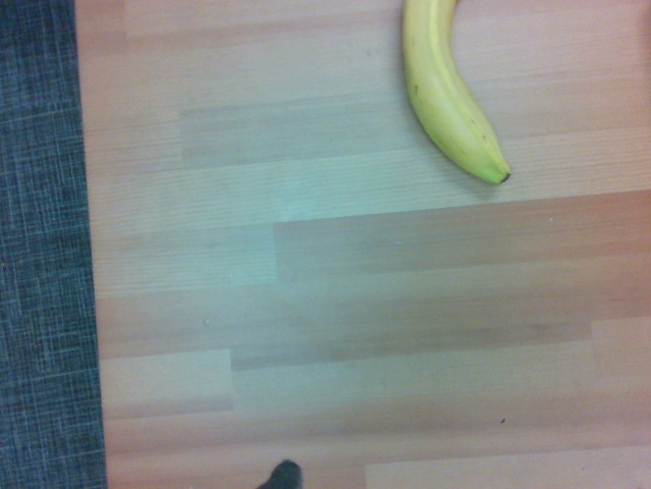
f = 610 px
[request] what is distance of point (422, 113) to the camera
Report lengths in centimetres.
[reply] The camera is 42.2 centimetres from point (422, 113).
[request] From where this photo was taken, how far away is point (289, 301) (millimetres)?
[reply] About 443 millimetres from the camera.
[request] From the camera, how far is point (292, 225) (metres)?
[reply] Approximately 0.446 metres.
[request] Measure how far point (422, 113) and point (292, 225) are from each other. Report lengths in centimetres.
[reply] It's about 12.0 centimetres.
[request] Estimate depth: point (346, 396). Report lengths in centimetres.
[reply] Around 43.9 centimetres.
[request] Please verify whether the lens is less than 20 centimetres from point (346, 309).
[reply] no
